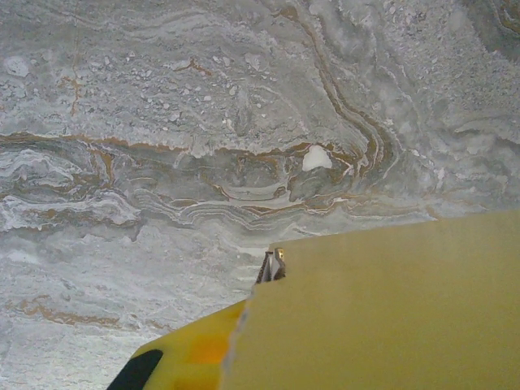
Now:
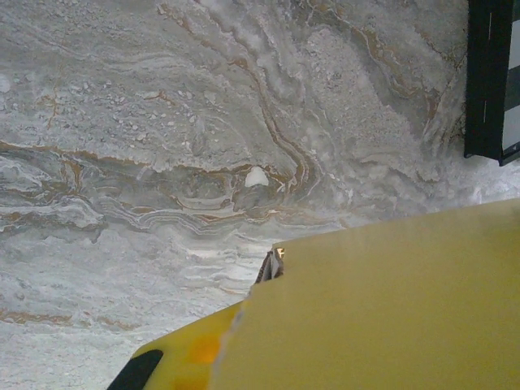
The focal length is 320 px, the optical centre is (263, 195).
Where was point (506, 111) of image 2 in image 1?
out of view
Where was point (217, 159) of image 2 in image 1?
[266, 139]
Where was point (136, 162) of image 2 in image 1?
[172, 148]
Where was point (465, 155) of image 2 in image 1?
out of view
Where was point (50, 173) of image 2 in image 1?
[80, 165]
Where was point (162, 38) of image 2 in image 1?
out of view
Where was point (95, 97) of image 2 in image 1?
[118, 73]
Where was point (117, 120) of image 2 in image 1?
[145, 99]
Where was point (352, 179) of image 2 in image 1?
[443, 155]
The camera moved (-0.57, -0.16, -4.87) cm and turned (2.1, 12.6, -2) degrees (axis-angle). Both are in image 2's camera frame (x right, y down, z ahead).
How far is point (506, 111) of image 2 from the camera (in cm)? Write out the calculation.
In image 1: out of view, so can't triangulate
Estimated depth ≈ 30.9 cm
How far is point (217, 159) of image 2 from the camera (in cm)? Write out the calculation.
In image 1: (266, 139)
Lens distortion: small
Corrected for the turn = (266, 139) rotated by (-2.1, -12.6, 2) degrees = (197, 149)
Shift in x = 197 - 217 = -20 px
Pixels from centre = 197 - 263 = -66 px
Depth = (focal length * move right - pixels from centre * move ahead) / shift = (320 * (-0.57) - (-66) * (-4.87)) / (-20) = (-182.4 - 321.42) / (-20) = -503.82 / (-20) = 25.2 cm
